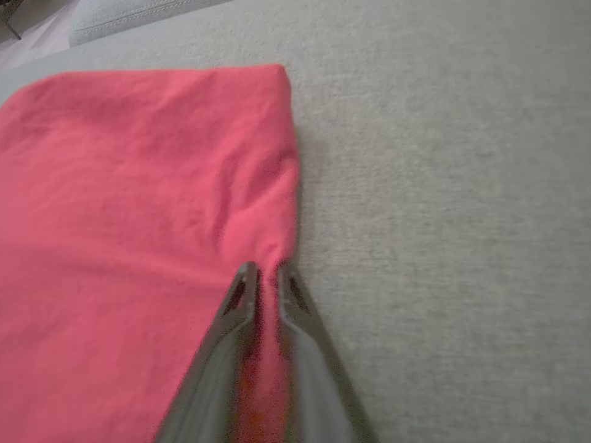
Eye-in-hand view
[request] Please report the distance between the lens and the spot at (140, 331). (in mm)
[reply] about 80 millimeters
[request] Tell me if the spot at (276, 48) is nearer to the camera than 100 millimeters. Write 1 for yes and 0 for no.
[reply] 0
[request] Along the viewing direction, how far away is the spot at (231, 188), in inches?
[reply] about 4.3 inches
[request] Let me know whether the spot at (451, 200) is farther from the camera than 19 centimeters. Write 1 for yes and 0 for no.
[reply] 0
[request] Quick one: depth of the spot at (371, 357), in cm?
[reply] about 9.1 centimeters
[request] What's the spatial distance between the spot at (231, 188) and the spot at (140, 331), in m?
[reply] about 0.056 meters
